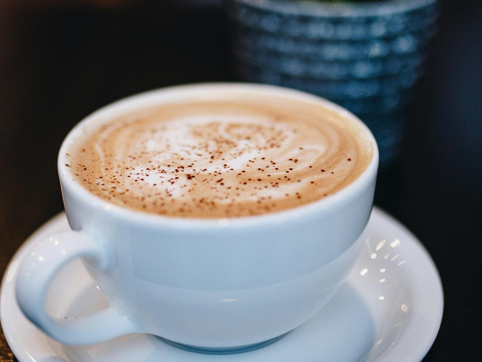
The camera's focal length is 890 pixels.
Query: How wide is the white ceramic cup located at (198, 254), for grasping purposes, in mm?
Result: About 106 mm
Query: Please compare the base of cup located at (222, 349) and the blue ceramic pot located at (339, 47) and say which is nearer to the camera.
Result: The base of cup
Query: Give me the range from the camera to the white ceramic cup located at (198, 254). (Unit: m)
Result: About 0.261 m
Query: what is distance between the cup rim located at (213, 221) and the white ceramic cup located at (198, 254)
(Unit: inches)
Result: About 0.4 in
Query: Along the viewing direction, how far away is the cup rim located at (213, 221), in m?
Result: About 0.259 m
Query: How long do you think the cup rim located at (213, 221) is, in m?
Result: About 0.101 m
